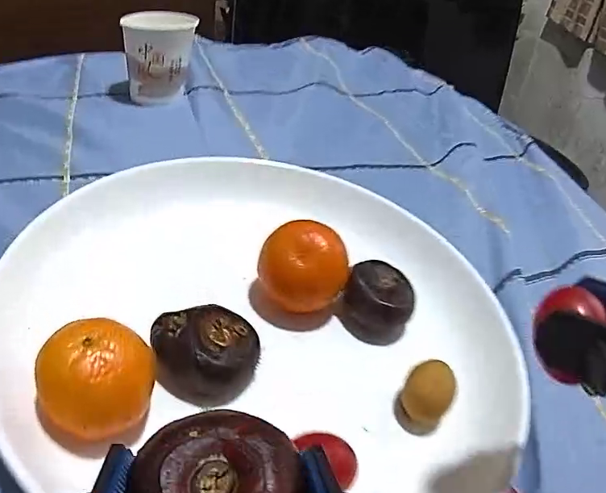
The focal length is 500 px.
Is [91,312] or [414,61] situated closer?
[91,312]

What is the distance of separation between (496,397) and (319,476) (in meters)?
0.149

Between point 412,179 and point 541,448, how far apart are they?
0.833 feet

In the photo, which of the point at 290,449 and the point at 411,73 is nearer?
the point at 290,449

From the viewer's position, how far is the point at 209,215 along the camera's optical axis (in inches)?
11.61

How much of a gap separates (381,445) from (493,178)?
0.340m

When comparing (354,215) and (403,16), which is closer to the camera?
(354,215)

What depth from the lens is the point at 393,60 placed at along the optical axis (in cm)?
69.6

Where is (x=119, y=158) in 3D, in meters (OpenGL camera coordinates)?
(-0.140, 0.072, -0.366)

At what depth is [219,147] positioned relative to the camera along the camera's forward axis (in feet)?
1.337

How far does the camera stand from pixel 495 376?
0.749 ft

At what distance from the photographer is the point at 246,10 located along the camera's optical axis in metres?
1.193

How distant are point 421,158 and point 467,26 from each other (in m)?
1.271

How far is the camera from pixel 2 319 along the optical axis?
181 mm

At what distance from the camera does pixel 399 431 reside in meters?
0.213

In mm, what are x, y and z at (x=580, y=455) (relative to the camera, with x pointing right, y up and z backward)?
(162, -106, -231)

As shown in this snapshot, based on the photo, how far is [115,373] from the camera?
163 mm

